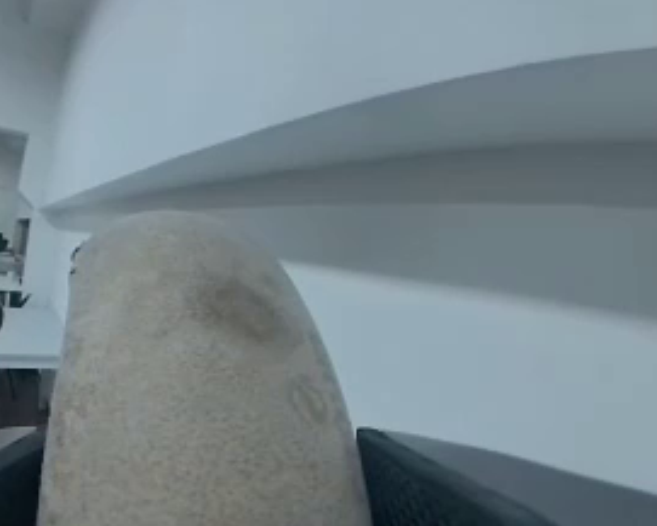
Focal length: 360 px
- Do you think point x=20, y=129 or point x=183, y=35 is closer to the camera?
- Point x=183, y=35.
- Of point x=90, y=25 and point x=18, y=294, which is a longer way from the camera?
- Point x=18, y=294.
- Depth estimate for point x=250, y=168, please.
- 662 millimetres.
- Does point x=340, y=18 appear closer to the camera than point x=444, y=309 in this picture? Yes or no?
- Yes.
